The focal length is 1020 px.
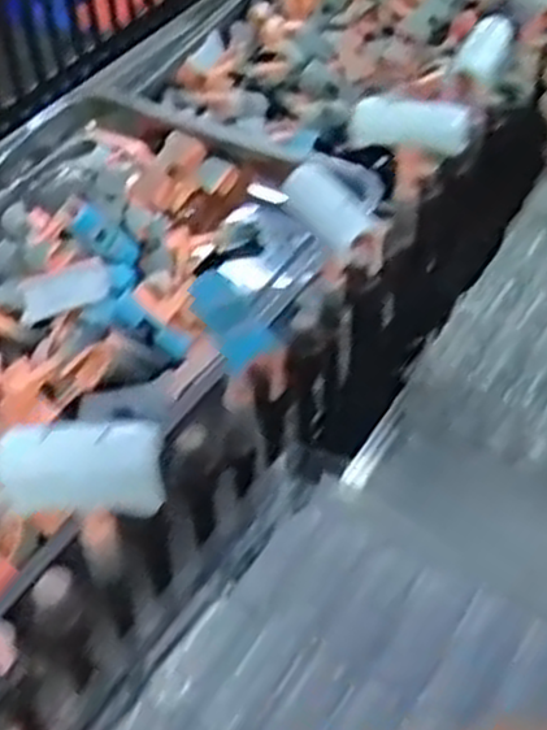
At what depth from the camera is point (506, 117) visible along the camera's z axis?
0.85 metres

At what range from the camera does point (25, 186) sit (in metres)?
1.02

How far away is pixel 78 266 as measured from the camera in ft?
2.81

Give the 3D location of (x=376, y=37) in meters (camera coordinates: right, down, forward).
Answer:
(0.119, -0.381, 1.163)

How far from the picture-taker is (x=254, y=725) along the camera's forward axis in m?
0.56

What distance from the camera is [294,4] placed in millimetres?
1260

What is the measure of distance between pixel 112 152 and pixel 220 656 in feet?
1.82

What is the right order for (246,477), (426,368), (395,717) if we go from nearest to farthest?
(395,717), (246,477), (426,368)

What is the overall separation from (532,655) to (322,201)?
0.28 meters

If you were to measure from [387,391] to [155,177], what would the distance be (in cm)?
34.1

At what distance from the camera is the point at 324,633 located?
0.59 m

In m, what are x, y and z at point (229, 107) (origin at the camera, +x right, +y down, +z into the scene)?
(-0.049, -0.285, 1.106)

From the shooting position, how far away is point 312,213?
0.61 m

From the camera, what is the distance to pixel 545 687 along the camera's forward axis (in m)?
0.56

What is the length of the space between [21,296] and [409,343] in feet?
1.09

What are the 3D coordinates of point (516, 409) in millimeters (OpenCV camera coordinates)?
(184, 32, 786)

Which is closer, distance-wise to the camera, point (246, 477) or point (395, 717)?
point (395, 717)

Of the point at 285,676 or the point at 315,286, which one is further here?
the point at 315,286

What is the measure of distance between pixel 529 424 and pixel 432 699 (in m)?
0.28

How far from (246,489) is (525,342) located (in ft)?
1.10

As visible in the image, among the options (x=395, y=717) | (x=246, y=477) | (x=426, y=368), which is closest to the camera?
(x=395, y=717)

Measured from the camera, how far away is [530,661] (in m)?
0.57
